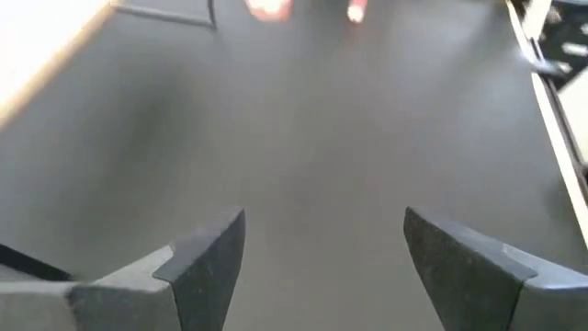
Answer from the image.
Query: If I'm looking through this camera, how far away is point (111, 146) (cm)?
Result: About 33.1cm
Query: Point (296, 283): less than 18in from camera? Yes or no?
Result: Yes
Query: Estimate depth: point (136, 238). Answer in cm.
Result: About 27.8cm
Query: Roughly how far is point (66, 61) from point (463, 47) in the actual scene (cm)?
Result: About 59.5cm
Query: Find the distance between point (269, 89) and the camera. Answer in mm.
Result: About 399mm
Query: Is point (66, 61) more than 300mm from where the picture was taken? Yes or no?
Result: Yes
